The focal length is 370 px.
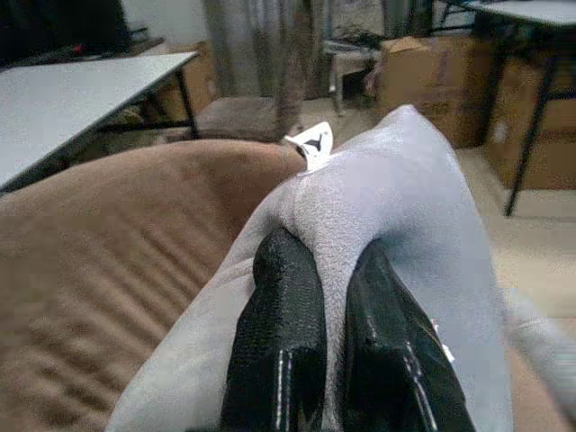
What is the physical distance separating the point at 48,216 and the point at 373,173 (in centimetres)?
47.8

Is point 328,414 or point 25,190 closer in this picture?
point 328,414

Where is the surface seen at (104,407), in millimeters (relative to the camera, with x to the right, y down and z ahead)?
(-196, 203, 394)

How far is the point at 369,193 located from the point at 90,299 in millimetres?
435

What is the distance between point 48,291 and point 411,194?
0.431 meters

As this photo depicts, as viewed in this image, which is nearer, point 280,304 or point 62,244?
point 280,304

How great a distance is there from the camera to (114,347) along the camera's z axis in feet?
1.403

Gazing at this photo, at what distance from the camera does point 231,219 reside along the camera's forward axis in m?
0.620

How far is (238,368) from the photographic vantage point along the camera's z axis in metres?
0.063

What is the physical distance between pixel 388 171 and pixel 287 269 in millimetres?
50

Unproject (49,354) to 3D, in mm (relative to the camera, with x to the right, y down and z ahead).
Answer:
(-242, 139, 375)

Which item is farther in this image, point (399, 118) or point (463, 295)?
point (399, 118)

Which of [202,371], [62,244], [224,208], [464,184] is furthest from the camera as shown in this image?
[224,208]

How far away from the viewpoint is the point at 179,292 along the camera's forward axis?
528mm

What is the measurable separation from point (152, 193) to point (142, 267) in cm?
11.6

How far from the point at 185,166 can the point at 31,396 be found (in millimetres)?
365

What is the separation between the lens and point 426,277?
0.108 metres

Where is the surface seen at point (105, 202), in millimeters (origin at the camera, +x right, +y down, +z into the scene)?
(-250, -19, 504)

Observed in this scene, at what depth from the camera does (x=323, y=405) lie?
0.064m

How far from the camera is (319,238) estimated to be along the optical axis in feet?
0.249

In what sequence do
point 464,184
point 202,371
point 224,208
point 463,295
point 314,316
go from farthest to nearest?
1. point 224,208
2. point 464,184
3. point 463,295
4. point 202,371
5. point 314,316

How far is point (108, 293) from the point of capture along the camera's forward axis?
17.64 inches

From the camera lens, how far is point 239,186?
2.059 feet
